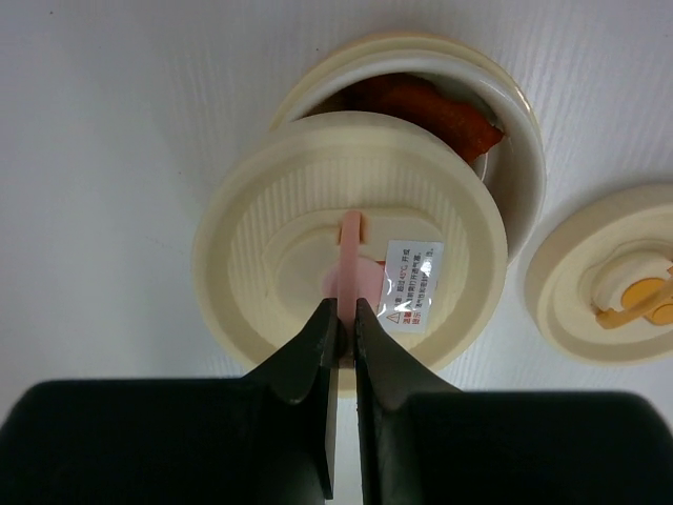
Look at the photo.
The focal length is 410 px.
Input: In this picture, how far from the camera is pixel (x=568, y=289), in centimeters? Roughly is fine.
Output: 23
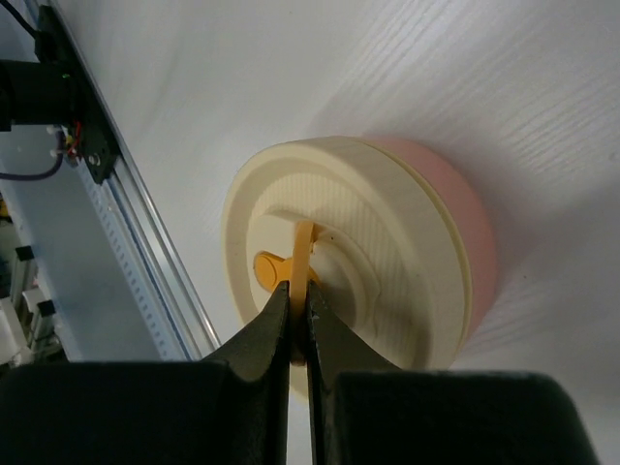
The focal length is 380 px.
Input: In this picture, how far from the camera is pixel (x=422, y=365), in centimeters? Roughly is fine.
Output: 12
